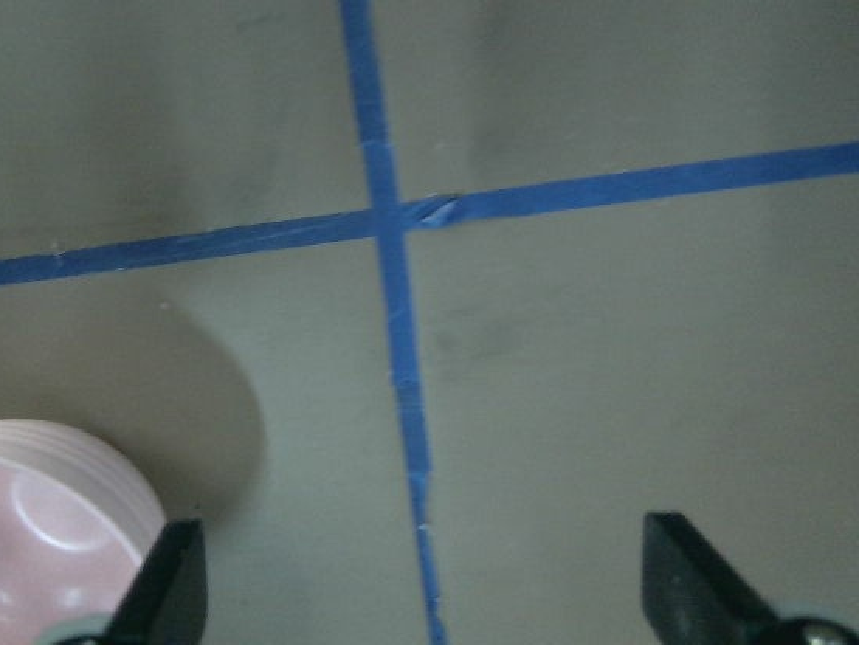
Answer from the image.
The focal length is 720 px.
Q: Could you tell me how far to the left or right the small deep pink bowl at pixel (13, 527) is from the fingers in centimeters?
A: 15.9 left
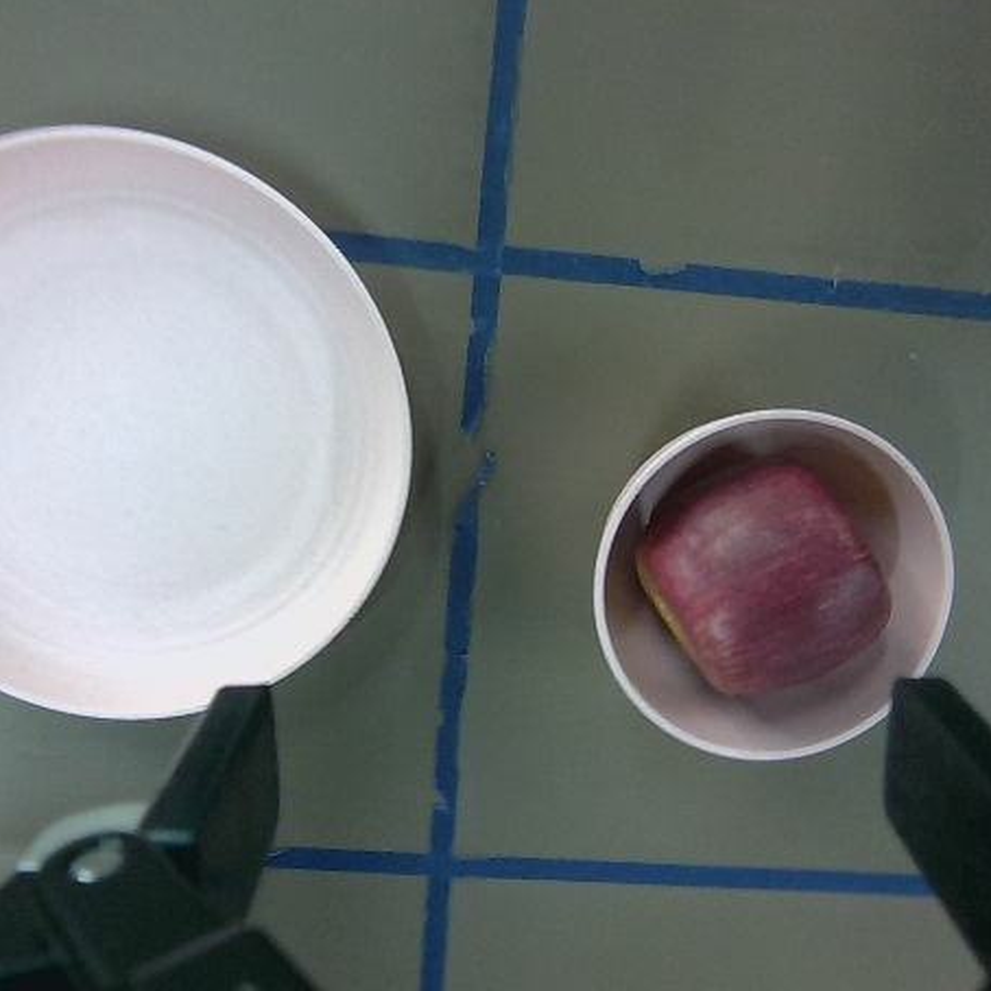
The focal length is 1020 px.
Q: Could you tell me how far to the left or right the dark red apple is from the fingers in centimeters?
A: 6.4 right
